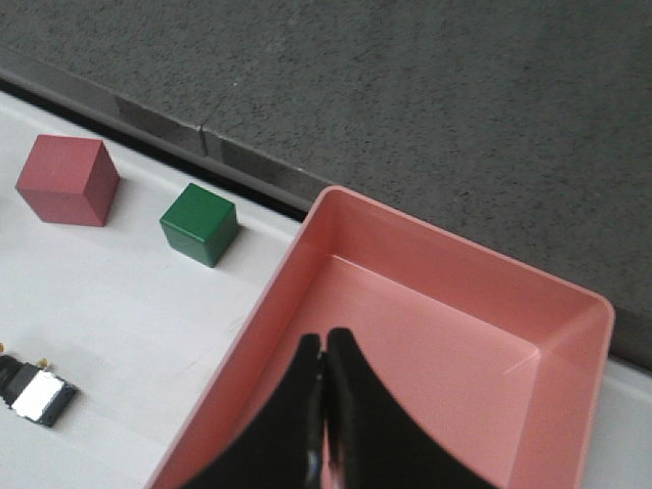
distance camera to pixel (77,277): 45.9 cm
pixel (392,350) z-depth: 43.6 cm
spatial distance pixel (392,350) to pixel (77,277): 29.0 cm
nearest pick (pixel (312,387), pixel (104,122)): pixel (312,387)
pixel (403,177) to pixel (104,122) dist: 29.9 cm
